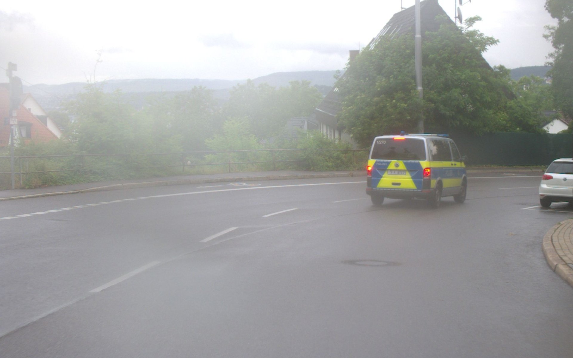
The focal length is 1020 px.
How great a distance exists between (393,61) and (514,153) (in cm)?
821

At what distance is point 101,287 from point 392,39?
136ft

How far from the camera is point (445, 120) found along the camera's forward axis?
48147mm

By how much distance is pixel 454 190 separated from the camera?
28414 mm

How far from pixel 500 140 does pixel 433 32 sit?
6.46 meters

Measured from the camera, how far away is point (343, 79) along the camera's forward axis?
167 ft

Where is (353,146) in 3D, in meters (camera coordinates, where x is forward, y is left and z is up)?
(52.66, -3.57, 1.49)

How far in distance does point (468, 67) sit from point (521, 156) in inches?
237

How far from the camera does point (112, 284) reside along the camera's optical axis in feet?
39.5

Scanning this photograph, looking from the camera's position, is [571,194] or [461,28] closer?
[571,194]

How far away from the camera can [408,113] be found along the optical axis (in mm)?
46075

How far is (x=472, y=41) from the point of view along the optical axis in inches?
1914

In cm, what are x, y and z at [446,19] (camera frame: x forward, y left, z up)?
(5415, -859, 820)

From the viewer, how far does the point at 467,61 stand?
165 ft

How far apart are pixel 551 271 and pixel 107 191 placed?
1719 centimetres

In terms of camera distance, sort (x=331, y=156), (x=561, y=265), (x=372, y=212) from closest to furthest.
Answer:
(x=561, y=265) → (x=372, y=212) → (x=331, y=156)

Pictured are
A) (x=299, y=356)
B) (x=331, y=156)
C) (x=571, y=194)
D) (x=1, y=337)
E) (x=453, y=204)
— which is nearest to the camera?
(x=299, y=356)

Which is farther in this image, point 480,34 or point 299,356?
point 480,34

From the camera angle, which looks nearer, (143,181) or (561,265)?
(561,265)

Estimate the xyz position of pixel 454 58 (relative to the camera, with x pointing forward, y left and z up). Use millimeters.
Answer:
(48854, -8112, 5566)

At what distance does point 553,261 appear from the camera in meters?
15.3

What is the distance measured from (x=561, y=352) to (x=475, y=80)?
4021 cm

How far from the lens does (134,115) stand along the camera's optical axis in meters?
33.3
